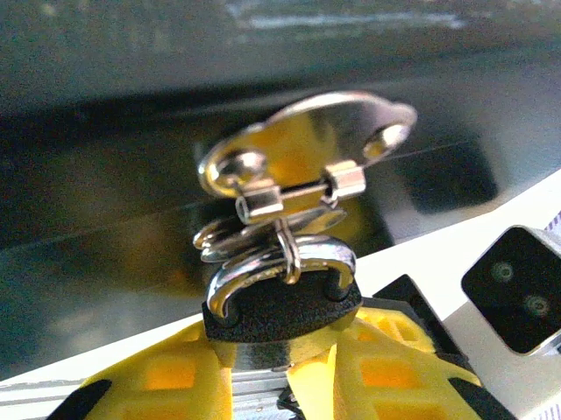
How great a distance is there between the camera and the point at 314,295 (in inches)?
2.98

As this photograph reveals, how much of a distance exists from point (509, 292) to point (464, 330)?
0.037m

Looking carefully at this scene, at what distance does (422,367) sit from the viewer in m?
0.067

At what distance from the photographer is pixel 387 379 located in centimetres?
7.1

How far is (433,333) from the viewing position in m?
0.160

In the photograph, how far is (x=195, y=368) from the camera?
0.068m

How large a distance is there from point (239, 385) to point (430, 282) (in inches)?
11.99

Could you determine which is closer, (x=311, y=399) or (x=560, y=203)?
(x=311, y=399)

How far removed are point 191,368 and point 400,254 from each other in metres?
0.393

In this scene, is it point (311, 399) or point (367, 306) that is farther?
point (367, 306)

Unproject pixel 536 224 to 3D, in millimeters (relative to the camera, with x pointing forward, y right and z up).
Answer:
(553, 425, -22)

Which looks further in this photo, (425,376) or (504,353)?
(504,353)

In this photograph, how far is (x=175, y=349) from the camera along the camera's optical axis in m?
0.074

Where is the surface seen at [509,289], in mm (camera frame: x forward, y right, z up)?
(145, 100, -33)

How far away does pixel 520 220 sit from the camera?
51.8 centimetres

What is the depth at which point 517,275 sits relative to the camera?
0.469 ft

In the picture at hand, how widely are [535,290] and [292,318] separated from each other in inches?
4.72

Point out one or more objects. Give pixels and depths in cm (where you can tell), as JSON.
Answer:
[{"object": "padlock", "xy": [282, 310], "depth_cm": 7.3}, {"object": "shiny latch plate", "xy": [307, 122]}]
